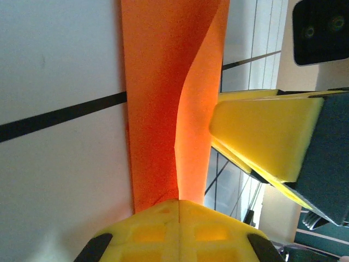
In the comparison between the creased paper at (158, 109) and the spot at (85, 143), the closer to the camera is the spot at (85, 143).
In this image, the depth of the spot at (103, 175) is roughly 7.9 cm.
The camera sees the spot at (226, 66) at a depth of 17.6 cm.
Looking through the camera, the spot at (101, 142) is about 7.6 cm away.
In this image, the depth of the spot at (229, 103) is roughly 9.1 cm.
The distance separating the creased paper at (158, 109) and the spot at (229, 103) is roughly 3.1 cm.
